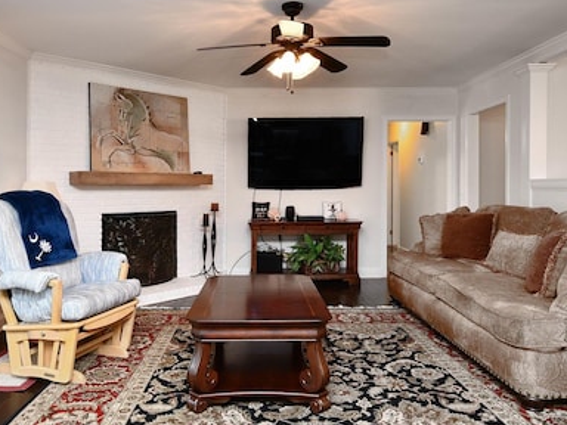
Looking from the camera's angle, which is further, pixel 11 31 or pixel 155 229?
pixel 155 229

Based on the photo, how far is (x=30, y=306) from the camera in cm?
265

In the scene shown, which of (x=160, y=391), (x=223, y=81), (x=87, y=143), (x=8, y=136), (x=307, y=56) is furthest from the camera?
(x=223, y=81)

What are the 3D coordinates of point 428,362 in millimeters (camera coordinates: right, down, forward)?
(889, 926, 3124)

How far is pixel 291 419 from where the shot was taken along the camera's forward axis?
7.52 ft

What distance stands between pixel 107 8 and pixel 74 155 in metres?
1.80

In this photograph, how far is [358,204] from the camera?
235 inches

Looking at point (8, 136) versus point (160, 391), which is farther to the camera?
point (8, 136)

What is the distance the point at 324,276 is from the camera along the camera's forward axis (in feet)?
18.1

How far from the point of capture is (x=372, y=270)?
6004 millimetres

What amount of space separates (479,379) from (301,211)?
132 inches

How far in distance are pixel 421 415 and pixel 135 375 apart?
1562mm

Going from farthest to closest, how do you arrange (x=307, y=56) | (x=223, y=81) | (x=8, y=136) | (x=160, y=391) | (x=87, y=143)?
(x=223, y=81) → (x=87, y=143) → (x=8, y=136) → (x=307, y=56) → (x=160, y=391)

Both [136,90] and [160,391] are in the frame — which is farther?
[136,90]

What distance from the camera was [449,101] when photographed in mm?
5989

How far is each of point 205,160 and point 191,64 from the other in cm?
129

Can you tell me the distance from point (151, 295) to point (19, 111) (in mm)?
2092

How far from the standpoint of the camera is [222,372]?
2603 millimetres

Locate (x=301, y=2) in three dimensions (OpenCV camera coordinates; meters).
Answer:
(0.11, -1.37, 3.12)

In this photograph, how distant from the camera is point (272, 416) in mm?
2317

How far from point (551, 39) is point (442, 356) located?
9.05 ft

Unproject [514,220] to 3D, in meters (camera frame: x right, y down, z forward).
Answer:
(1.85, 0.06, 4.10)

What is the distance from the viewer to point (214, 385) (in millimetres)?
2412
